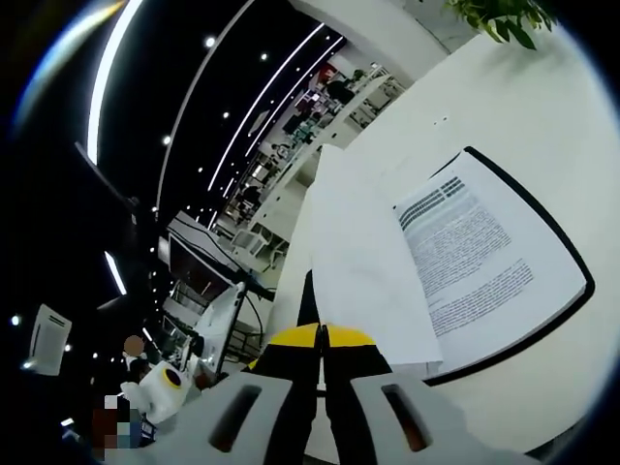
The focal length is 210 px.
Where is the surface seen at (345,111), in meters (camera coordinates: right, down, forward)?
(0.365, -1.674, 2.342)

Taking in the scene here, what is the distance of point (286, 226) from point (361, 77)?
434.3 cm

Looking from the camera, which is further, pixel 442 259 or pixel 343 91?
pixel 343 91

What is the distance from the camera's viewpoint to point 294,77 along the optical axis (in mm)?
5090

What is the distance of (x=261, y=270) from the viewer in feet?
11.68

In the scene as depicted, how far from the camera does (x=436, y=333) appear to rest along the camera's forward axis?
17.1 cm

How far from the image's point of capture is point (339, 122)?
7.054 feet

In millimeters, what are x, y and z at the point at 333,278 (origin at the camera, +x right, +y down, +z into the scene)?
(11, 27, 136)

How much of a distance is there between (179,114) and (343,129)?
2267mm

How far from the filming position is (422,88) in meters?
0.60

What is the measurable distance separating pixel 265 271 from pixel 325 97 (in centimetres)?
423.7

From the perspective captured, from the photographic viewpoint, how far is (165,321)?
1.09 metres

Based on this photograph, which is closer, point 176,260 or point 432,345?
point 432,345

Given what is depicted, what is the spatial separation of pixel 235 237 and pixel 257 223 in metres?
0.48

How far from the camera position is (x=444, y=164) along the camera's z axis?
1.023 ft

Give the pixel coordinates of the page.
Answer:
(363, 263)

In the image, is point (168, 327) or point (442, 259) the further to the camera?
point (168, 327)

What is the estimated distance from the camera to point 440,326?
6.80 inches
